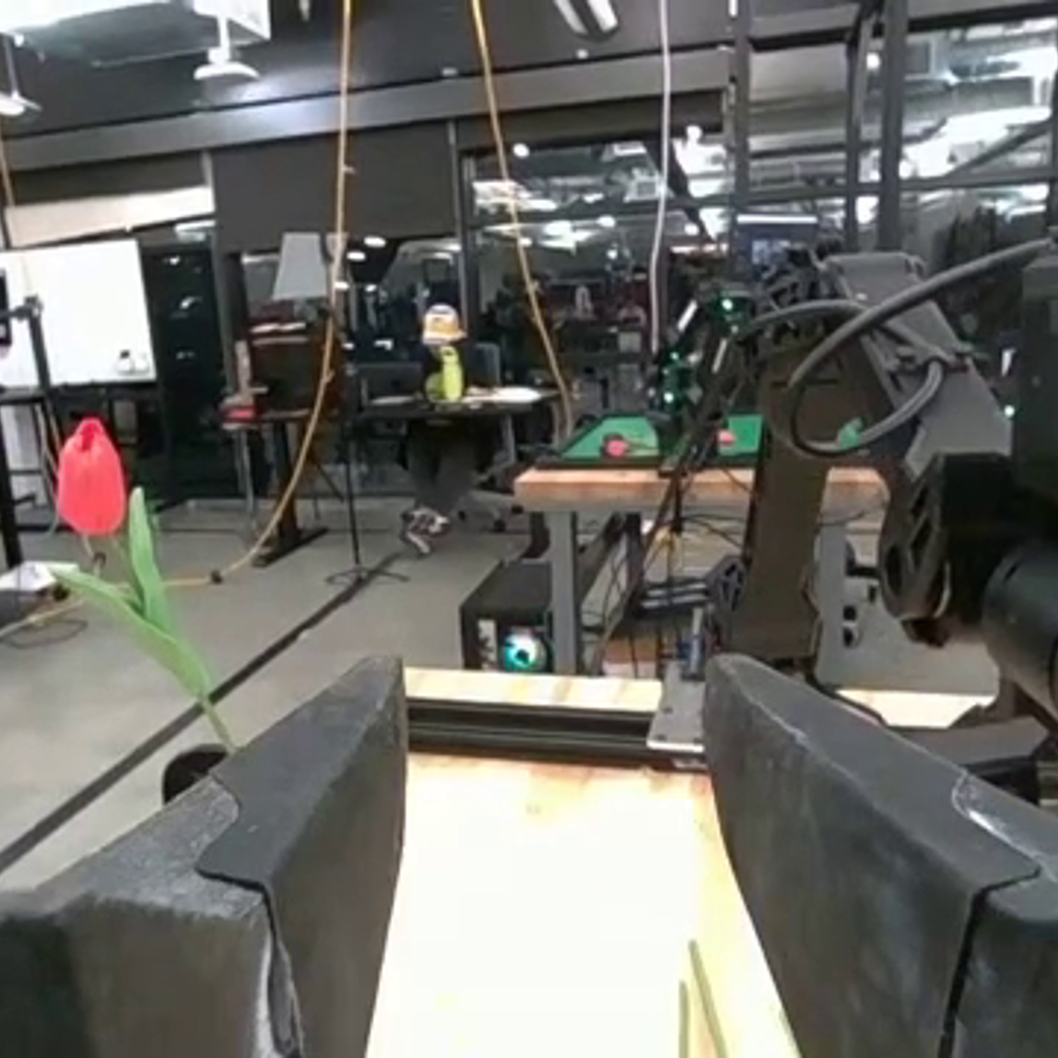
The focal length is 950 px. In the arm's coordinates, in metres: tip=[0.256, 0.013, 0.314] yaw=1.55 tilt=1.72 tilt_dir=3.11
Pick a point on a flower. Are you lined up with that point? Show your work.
Flower: at (89, 489)
Spot straight below the gripper: below the image
Error right in the image ≈ -0.183 m
Error up in the image ≈ 0.319 m
Image right, in the arm's axes = (cos(yaw), sin(yaw)) = (cos(1.55), sin(1.55)) = (0.021, 1.000)
Image up, in the arm's axes = (-sin(yaw), cos(yaw)) = (-1.000, 0.021)
Move = error right × image right + error up × image up = -0.183 × (0.021, 1.000) + 0.319 × (-1.000, 0.021) = (-0.323, -0.176) m
New position = tip + move = (0.256, 0.013) + (-0.323, -0.176) = (-0.067, -0.163) m
Length of the move = √((-0.323)² + (-0.176)²) = 0.368 m
Lined up (within 0.02 m)? 0.368 ≥ 0.02, so no
